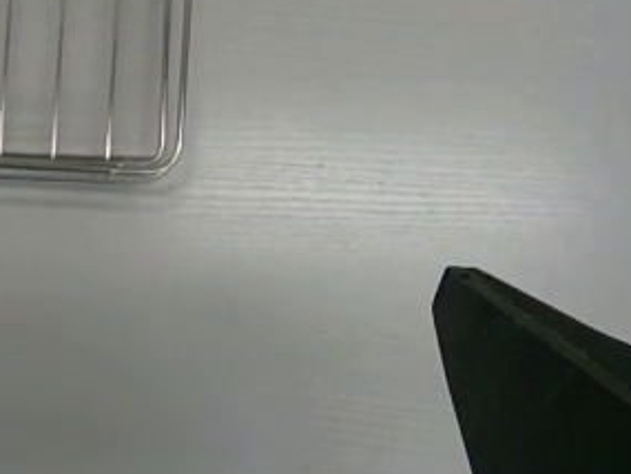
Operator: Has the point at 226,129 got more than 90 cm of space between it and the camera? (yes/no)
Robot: no
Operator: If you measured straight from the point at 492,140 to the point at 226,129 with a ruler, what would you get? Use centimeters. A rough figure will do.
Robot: Around 15 cm, point to point.
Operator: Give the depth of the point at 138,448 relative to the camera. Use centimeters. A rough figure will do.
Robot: I'd estimate 48 cm.
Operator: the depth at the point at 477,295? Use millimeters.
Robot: 135 mm from the camera.
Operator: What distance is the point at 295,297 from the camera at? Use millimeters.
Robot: 490 mm from the camera.
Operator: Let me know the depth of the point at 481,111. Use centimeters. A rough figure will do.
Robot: 50 cm or so.
